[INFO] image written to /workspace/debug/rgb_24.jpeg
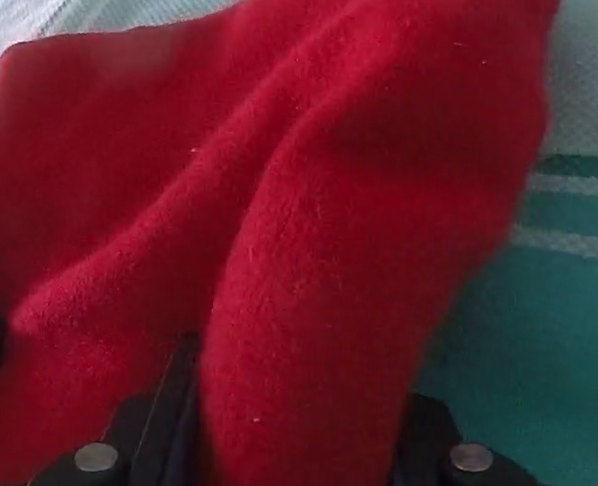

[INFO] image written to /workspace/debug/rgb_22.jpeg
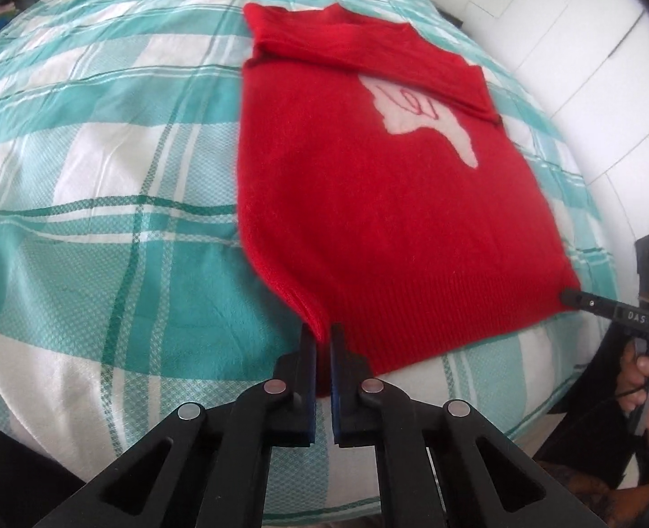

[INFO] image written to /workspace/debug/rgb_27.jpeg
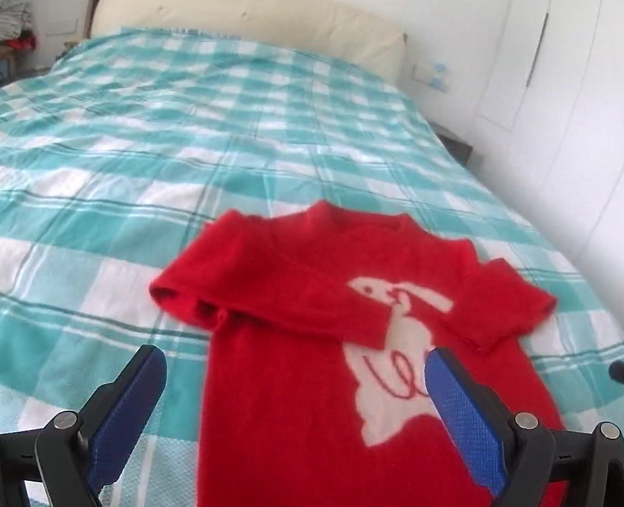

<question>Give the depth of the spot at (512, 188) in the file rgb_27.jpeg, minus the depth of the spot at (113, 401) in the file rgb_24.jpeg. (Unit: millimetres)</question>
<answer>1417 millimeters</answer>
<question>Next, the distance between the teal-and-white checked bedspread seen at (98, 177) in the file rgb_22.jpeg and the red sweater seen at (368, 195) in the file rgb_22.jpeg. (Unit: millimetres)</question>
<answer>175 millimeters</answer>
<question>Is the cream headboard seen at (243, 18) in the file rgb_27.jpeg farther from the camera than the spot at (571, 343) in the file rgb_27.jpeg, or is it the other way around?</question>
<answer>the cream headboard seen at (243, 18) in the file rgb_27.jpeg</answer>
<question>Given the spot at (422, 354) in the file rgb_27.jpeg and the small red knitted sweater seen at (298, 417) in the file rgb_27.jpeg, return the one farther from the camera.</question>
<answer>the spot at (422, 354) in the file rgb_27.jpeg</answer>
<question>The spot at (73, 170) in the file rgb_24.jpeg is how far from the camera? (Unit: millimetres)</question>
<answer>152 millimeters</answer>
